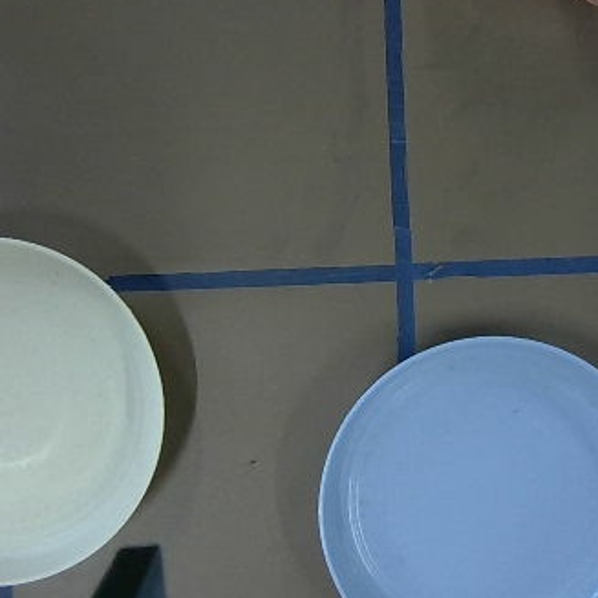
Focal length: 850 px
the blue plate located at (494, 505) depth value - 506 millimeters
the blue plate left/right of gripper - right
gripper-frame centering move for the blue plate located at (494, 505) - 70 millimeters to the right; 129 millimeters down
